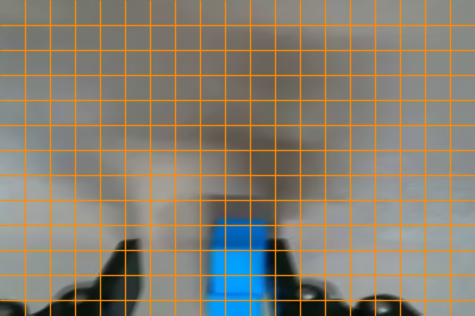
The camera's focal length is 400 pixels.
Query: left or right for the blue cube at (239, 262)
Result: Right.
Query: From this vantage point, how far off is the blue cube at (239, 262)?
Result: It's roughly 13.5cm from the lens.
